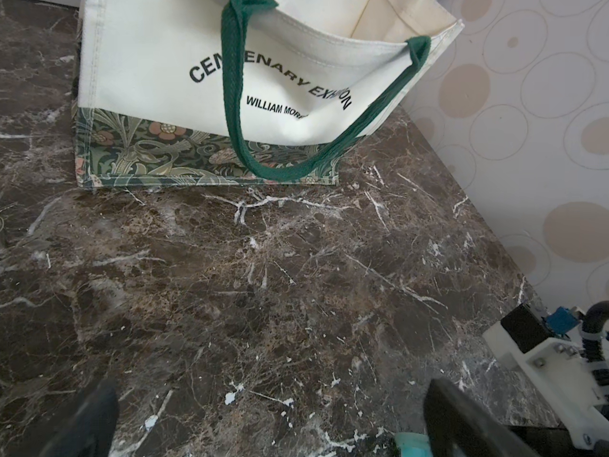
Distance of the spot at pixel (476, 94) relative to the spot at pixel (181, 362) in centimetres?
74.6 centimeters.
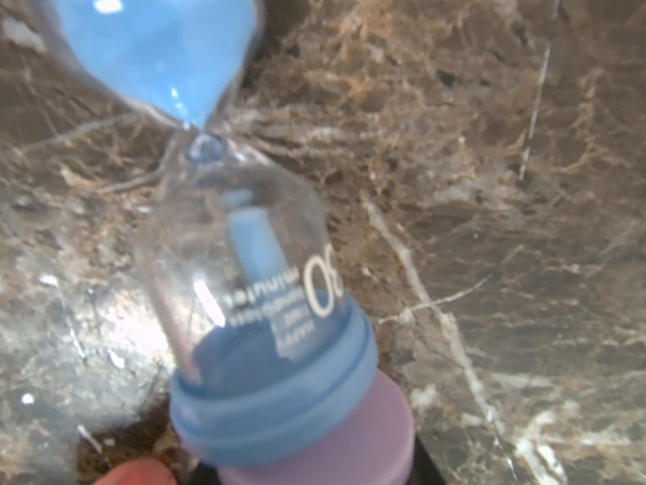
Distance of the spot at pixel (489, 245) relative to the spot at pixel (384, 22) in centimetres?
6.2 centimeters.
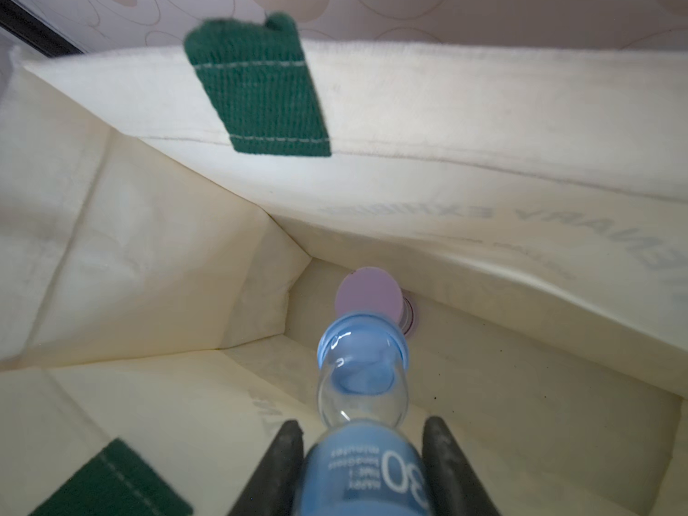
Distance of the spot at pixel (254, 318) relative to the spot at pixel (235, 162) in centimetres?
15.1 centimeters.
